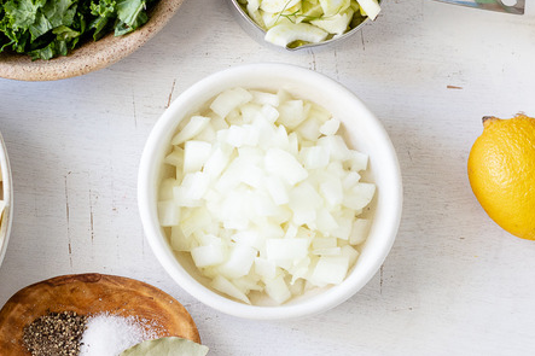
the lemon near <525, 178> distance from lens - 55.9 centimetres.
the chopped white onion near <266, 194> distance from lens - 55.8 centimetres.
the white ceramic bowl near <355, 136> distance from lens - 58.9 centimetres.
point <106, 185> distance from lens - 61.4 centimetres.
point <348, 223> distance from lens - 57.0 centimetres.
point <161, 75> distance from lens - 62.5 centimetres.
